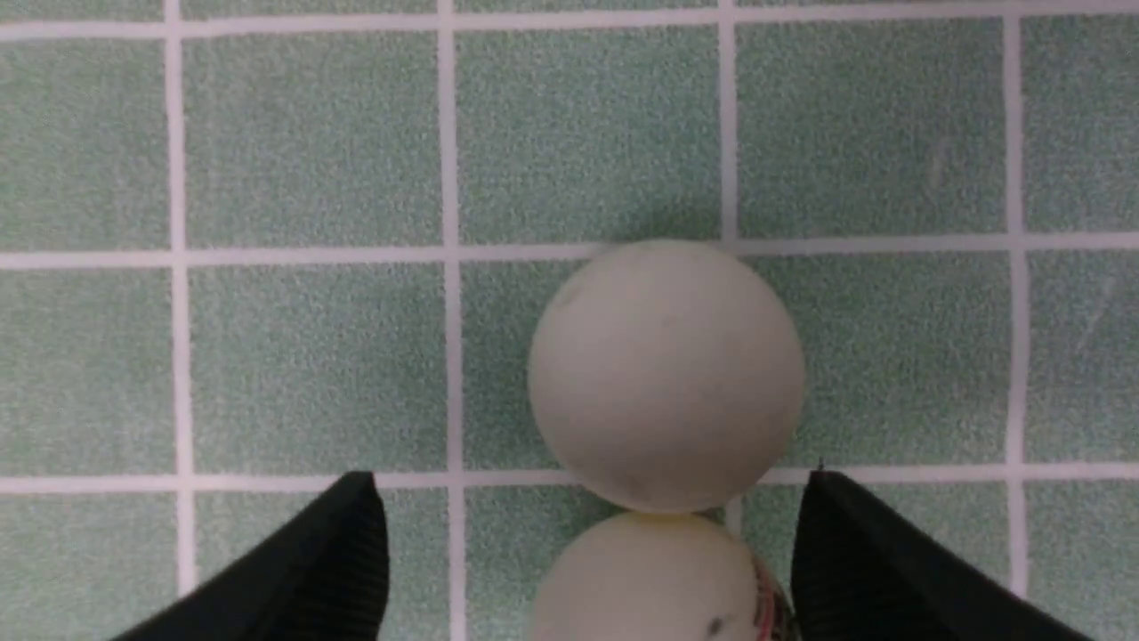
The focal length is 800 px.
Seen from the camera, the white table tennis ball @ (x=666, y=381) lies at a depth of 10.5 centimeters.
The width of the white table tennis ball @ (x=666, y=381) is 3.8 centimeters.
